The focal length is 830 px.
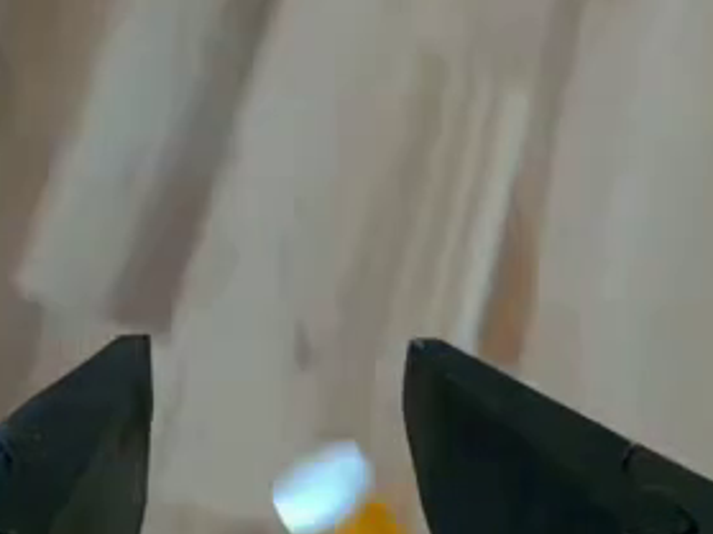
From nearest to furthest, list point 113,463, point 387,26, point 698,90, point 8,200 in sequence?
point 113,463 < point 8,200 < point 387,26 < point 698,90

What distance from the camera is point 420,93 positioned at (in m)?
0.261

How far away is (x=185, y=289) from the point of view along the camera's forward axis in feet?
0.738

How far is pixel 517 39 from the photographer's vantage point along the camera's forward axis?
277 millimetres

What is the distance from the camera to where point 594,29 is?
289 mm

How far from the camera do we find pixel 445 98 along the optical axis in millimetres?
264

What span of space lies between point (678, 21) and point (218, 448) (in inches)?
8.42

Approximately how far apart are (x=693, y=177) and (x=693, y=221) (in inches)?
0.59

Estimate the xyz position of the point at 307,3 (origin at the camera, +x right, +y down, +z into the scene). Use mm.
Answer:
(-15, -80, 250)

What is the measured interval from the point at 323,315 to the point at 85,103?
3.54 inches

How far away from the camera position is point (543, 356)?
0.870ft

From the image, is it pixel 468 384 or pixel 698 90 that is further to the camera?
pixel 698 90

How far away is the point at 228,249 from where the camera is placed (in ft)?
0.759

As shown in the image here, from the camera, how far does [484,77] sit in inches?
10.63

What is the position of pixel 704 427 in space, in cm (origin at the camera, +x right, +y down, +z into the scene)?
(10.8, 5.0, 28.4)

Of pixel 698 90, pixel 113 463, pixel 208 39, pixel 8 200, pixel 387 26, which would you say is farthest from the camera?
pixel 698 90

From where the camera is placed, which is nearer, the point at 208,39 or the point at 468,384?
the point at 468,384

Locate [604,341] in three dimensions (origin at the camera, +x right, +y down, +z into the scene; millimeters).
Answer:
(75, 23, 274)

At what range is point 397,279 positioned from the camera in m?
0.250

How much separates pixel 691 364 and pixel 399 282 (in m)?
0.103

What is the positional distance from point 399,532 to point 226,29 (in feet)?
0.499

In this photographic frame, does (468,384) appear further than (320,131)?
No

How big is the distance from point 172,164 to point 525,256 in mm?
113
